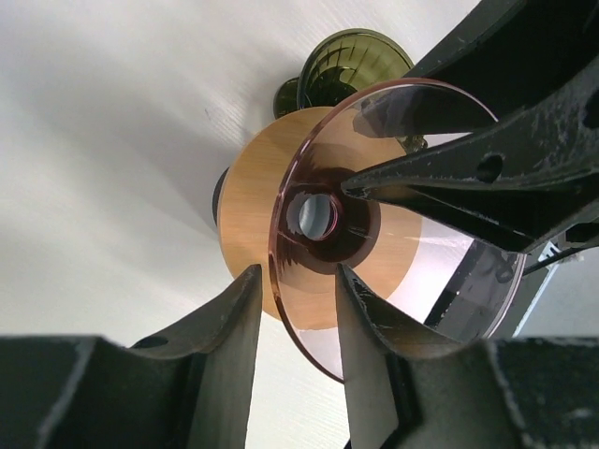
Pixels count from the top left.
How much distance separates the camera from pixel (123, 65), in cm? Round it. Number only.
27
What's the depth to the coffee filter at pixel (412, 253), in cm? Round it. Number only.
21
What's the distance to pixel (181, 300) from the camera position, in cm? Round it. Number only.
31
How far apart are the wood-collared dripper at pixel (245, 206) and the coffee filter at pixel (412, 253) in real space, point to point, in cm? Round it. Number only.
10
does pixel (313, 194) exceed 9 cm in distance from the camera
(Y/N)
Y
Pixel (402, 94) or the wood-collared dripper at pixel (245, 206): which one is nearer the camera?
pixel (402, 94)
Tell me the distance from the viewpoint to pixel (53, 162). Answer in cm. Round it. Number only.
27
Estimate the camera's range to pixel (279, 62). Answer in cm. Round it. Number only.
32
